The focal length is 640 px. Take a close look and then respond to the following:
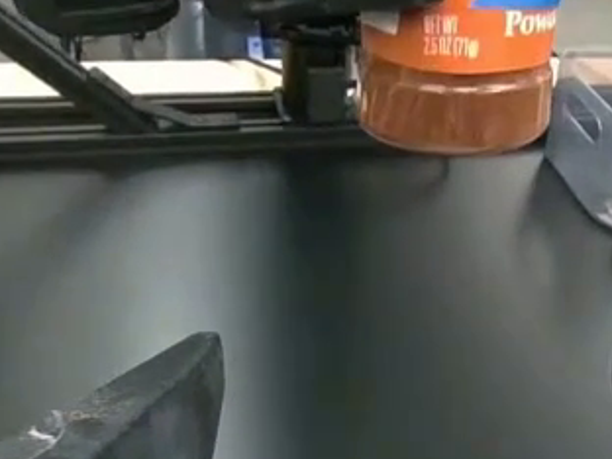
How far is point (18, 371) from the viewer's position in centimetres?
32.6

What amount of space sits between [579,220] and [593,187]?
26mm

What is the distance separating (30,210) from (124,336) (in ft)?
0.468

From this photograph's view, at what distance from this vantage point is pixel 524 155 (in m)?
0.518

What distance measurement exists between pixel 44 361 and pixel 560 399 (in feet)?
0.861

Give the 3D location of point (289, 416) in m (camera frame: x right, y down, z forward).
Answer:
(-0.007, 0.089, 0.304)

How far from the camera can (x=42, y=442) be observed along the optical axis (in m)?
0.070

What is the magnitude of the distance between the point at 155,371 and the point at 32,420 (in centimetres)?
24.7

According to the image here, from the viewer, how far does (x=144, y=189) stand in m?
0.462

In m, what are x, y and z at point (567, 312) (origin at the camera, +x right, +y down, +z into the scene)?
(0.157, 0.050, 0.365)

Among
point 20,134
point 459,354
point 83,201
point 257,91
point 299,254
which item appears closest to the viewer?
point 459,354

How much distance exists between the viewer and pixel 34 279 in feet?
1.255

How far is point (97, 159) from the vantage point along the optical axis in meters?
0.492

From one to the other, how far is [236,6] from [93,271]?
25.7 centimetres

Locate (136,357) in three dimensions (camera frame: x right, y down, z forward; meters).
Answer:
(-0.086, 0.066, 0.334)

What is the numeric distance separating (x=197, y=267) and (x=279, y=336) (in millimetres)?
76

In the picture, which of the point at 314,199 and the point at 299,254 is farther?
the point at 314,199

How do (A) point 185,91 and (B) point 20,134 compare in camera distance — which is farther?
(A) point 185,91

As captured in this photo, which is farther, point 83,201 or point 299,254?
point 83,201

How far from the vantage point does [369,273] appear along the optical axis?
1.284 feet

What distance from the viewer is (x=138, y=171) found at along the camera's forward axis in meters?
0.481

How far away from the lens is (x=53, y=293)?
37.3 centimetres

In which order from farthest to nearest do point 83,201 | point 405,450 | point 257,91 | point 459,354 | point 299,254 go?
point 257,91 → point 83,201 → point 299,254 → point 459,354 → point 405,450
